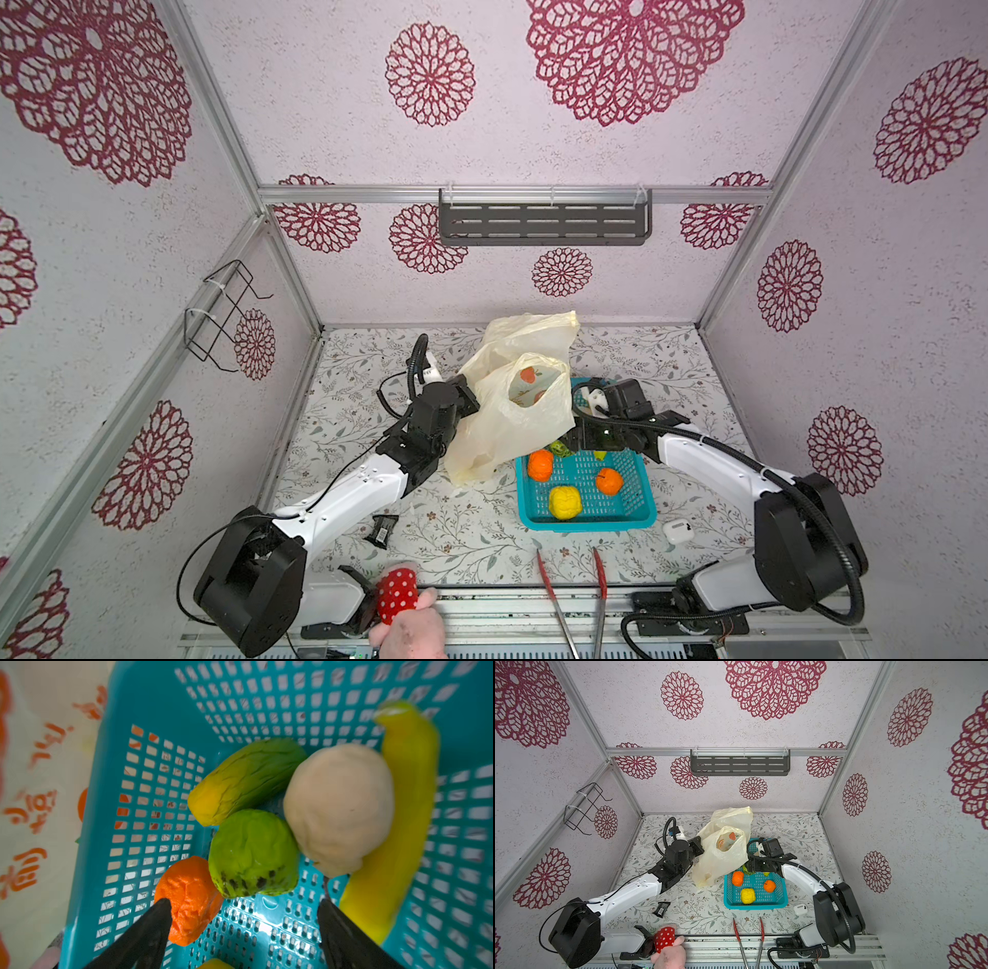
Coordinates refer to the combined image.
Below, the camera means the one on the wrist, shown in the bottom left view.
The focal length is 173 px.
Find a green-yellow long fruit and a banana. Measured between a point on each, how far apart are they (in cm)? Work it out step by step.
Green-yellow long fruit: pixel (244, 781), depth ~ 14.7 cm
Banana: pixel (395, 820), depth ~ 11.4 cm
Offset across the image ~ 10.4 cm
Depth offset = 14.7 - 11.4 = 3.3 cm
Total distance = sqrt(offset across the image**2 + depth offset**2) = sqrt(10.4**2 + 3.3**2) = 10.9 cm
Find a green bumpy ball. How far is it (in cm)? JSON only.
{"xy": [253, 853], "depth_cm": 11.0}
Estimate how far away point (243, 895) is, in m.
0.12
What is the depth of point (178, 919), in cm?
14.0
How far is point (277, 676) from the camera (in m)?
0.11
